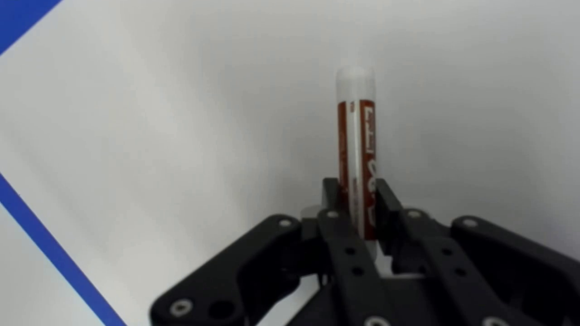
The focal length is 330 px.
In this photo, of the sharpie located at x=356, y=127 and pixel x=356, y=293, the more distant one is the sharpie located at x=356, y=127.
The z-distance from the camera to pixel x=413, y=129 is 17.3 cm.
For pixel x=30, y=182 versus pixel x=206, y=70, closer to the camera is pixel x=206, y=70.
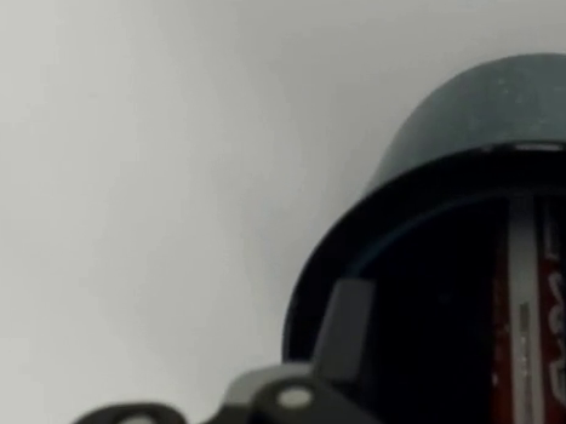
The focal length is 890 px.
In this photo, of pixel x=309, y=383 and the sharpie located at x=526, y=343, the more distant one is the sharpie located at x=526, y=343.
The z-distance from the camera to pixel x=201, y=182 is 27.4 cm.
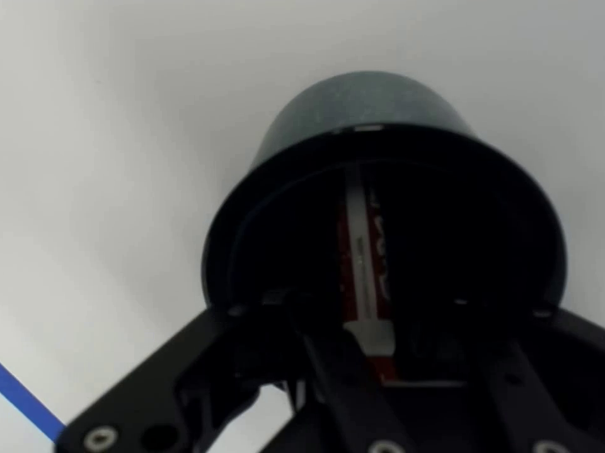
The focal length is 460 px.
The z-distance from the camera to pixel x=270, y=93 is 19.8 cm.
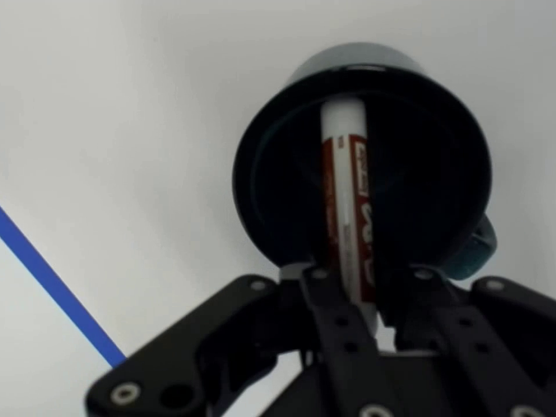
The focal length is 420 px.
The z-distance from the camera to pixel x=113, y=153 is 28.6 cm.
